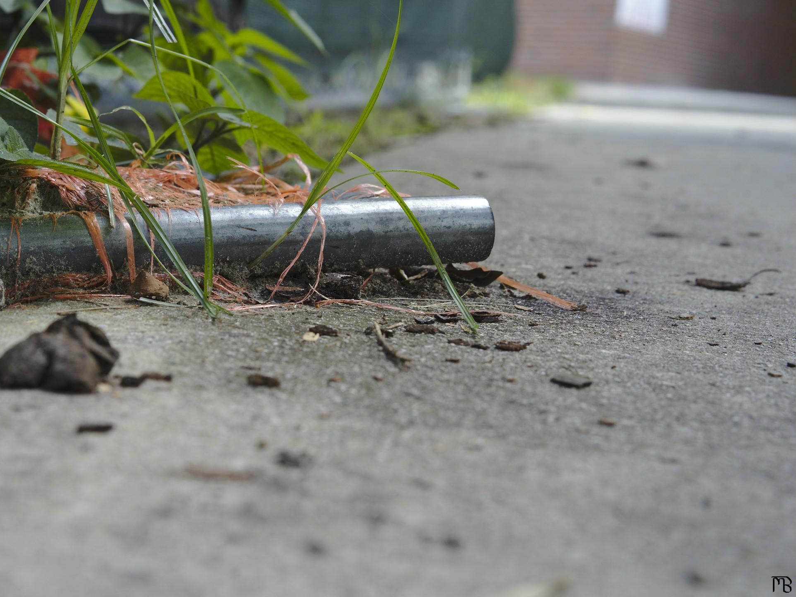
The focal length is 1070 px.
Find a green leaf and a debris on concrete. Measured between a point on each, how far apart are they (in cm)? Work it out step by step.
Green leaf: at (423, 239), depth ≈ 44.1 cm
Debris on concrete: at (59, 359), depth ≈ 37.5 cm
Difference in the image plane ≈ 14.4 cm
Depth difference = 44.1 - 37.5 = 6.6 cm
Distance = √(difference in the image plane² + depth difference²) = √(14.4² + 6.6²) = 15.8 cm
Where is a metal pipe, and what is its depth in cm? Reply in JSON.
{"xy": [232, 239], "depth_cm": 50.2}
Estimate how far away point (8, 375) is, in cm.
37.4
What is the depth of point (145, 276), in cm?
48.6
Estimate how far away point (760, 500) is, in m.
0.334
